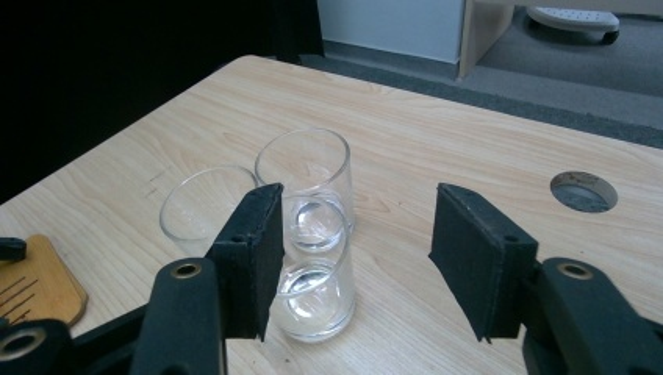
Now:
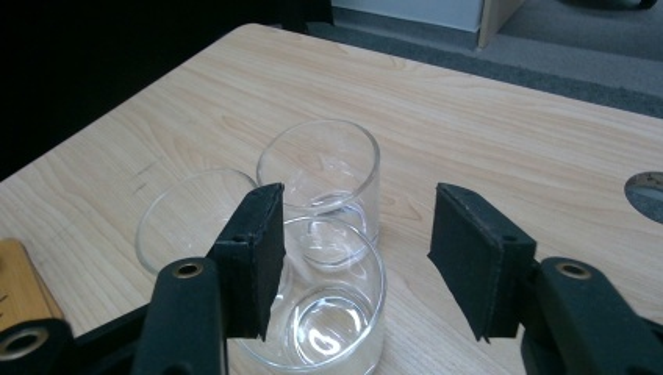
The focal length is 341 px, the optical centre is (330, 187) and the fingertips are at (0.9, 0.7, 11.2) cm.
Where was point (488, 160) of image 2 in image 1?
[445, 164]
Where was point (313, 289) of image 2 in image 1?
[299, 265]
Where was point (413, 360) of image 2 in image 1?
[378, 315]
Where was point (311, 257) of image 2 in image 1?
[298, 240]
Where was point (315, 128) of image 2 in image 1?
[301, 141]
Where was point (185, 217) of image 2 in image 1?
[191, 213]
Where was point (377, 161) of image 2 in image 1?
[347, 160]
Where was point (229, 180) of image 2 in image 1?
[231, 176]
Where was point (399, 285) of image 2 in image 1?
[369, 261]
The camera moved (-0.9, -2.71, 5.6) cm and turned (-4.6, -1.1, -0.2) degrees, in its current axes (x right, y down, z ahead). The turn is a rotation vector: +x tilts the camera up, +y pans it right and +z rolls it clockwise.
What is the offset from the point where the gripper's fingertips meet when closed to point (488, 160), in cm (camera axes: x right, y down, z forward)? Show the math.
In image 1: (445, 164)
Lens distortion: small
With the camera's turn undone = (445, 164) rotated by (4.6, 1.1, 0.2) degrees = (454, 136)
Shift in x = 454 − 488 = -34 px
Pixels from centre = 454 − 330 = 124 px
Depth = (focal length × move right − pixels from centre × move ahead) / shift = (341 × (-0.9) − 124 × 5.6) / (-34) = (-306.9 − 694.4) / (-34) = -1001.3 / (-34) = 29.4 cm
Right of the camera = (x − centre x) × depth / focal length = (488 − 330) × 29.4 / 341 = 13.6 cm
Down from the camera = (y − centre y) × depth / focal length = (160 − 187) × 29.4 / 341 = -2.3 cm
Offset = (right, down, depth) − fingertips = (13.6, -2.3, 29.4) − (0.9, 0.7, 11.2) = (12.7, -3.0, 18.2) cm
Between the fingers? no
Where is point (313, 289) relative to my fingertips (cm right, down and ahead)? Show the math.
In image 1: (299, 265)
Lens distortion: small
With the camera's turn undone = (299, 265) rotated by (4.6, 1.1, 0.2) degrees = (306, 236)
Shift in y = 236 − 289 = -53 px
Pixels from centre = 236 − 187 = 49 px
Depth = (focal length × move down − pixels from centre × move ahead) / shift = (341 × (-2.71) − 49 × 5.6) / (-53) = (-924.11 − 274.4) / (-53) = -1198.51 / (-53) = 22.6 cm
Right of the camera = (x − centre x) × depth / focal length = (313 − 330) × 22.6 / 341 = -1.1 cm
Down from the camera = (y − centre y) × depth / focal length = (289 − 187) × 22.6 / 341 = 6.8 cm
Offset = (right, down, depth) − fingertips = (-1.1, 6.8, 22.6) − (0.9, 0.7, 11.2) = (-2.0, 6.1, 11.4) cm
Between the fingers? no
